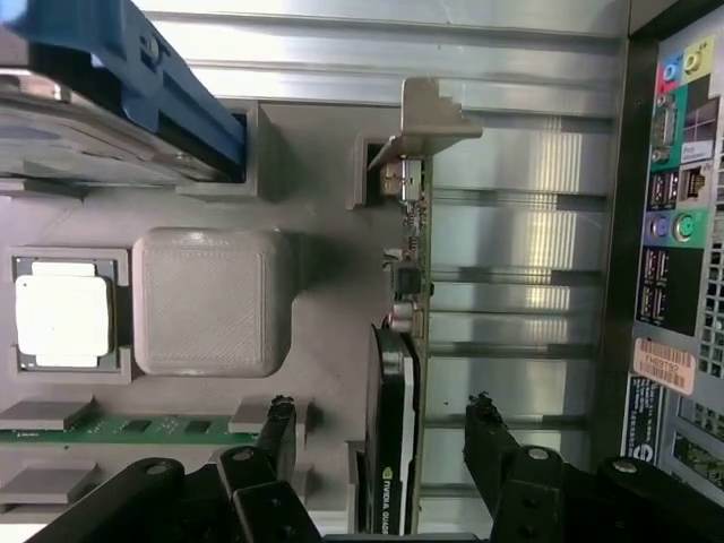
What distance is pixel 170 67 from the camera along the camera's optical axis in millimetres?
106

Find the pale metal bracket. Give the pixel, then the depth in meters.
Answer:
(431,113), 0.100 meters

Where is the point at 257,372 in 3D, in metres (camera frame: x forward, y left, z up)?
(0.086, 0.020, -0.019)

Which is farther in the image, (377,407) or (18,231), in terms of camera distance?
(18,231)

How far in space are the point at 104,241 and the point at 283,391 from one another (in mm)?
116

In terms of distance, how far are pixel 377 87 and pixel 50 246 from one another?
0.582 feet

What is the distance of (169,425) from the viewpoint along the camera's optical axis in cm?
21.7

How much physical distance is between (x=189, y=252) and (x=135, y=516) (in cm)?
4.9

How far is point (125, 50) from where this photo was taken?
0.081 m

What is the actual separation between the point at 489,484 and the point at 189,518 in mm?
75

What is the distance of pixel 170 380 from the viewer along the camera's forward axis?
22.6 cm

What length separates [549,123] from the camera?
0.736 feet

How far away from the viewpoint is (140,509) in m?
0.082

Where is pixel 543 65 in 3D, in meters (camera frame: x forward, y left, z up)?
(0.221, -0.092, 0.106)

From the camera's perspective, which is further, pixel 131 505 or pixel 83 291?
pixel 83 291

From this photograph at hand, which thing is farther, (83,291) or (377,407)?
(83,291)

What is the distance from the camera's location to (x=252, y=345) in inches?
3.31

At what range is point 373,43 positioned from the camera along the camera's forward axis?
218 mm
